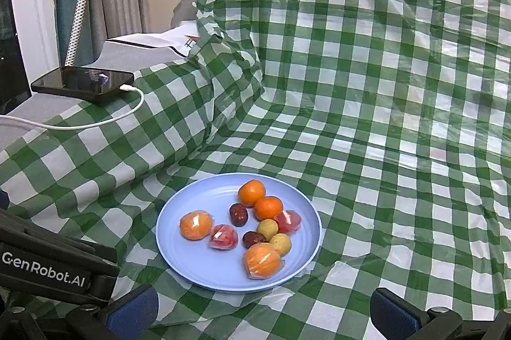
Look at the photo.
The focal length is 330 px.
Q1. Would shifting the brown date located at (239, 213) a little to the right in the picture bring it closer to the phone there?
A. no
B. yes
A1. A

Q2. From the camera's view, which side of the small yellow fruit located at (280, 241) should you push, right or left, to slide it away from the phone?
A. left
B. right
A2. A

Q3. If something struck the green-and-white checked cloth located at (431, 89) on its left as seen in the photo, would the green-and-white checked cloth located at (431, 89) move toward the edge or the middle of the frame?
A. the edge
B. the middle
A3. A

